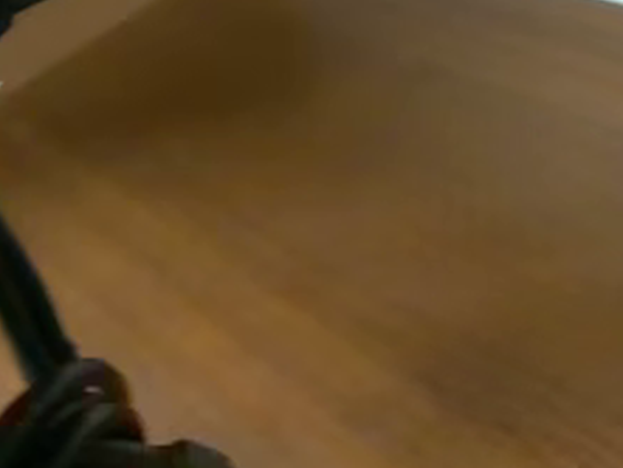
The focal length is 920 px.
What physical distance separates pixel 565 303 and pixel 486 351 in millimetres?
62

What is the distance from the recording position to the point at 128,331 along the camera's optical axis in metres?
0.68

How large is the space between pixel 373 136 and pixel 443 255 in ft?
0.55

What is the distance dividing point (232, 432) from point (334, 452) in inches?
2.84

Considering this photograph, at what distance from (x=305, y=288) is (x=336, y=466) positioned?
0.16 metres

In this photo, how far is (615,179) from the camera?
65.4 centimetres

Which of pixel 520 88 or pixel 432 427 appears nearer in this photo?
pixel 432 427

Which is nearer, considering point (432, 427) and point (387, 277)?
point (432, 427)

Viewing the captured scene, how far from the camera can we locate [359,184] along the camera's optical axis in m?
0.73

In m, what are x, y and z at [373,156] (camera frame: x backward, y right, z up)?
(-0.757, 0.053, 0.064)

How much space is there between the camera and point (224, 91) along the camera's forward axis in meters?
0.90

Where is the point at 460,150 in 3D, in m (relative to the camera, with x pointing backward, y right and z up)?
(-0.728, 0.121, 0.066)

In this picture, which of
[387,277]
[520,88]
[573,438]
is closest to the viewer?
[573,438]

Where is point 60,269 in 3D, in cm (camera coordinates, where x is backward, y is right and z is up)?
(-76.2, -20.1, -2.9)

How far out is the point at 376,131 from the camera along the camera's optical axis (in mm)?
781

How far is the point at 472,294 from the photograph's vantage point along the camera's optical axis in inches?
24.11

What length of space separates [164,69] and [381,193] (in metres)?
0.35

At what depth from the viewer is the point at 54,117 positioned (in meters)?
0.96

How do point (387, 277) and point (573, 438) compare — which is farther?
point (387, 277)

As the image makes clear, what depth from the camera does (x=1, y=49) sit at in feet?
3.31

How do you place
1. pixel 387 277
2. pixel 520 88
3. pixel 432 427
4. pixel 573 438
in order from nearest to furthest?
1. pixel 573 438
2. pixel 432 427
3. pixel 387 277
4. pixel 520 88

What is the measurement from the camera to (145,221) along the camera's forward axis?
779mm

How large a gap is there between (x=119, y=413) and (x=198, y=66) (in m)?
0.79
